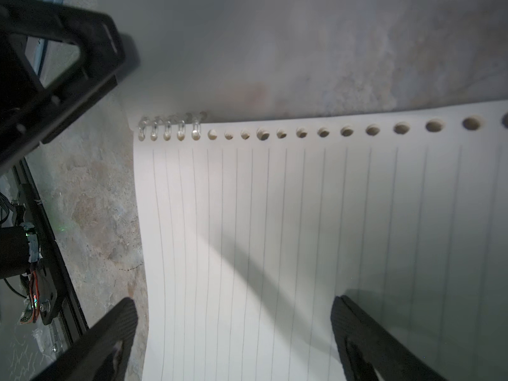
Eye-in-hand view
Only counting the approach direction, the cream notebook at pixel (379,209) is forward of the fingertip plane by 0.015 metres.
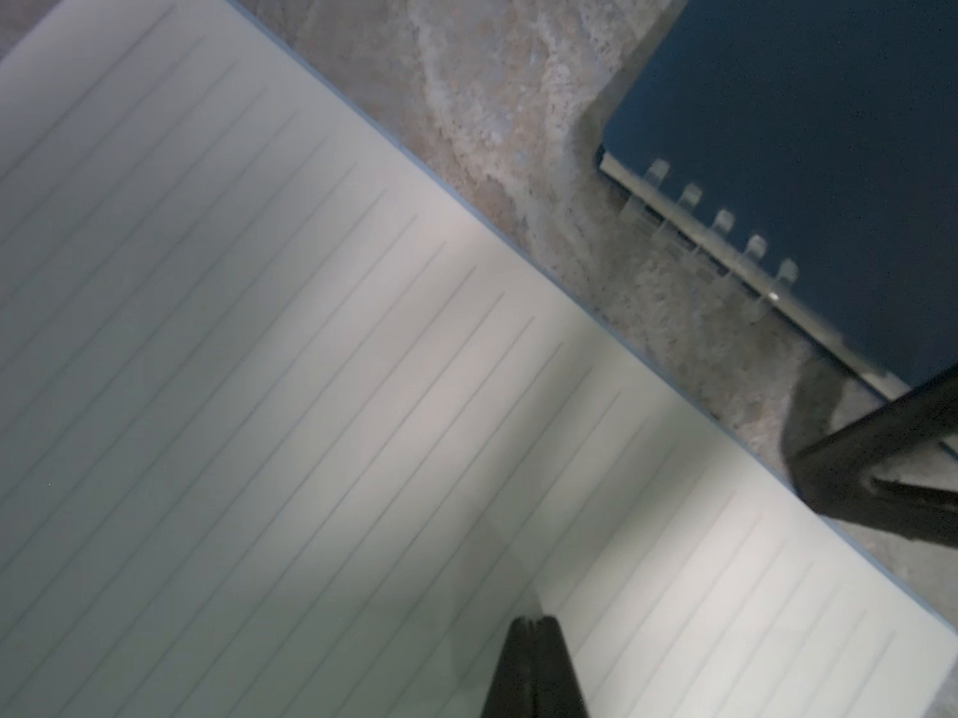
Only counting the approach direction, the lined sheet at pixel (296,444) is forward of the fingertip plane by 0.018 metres.
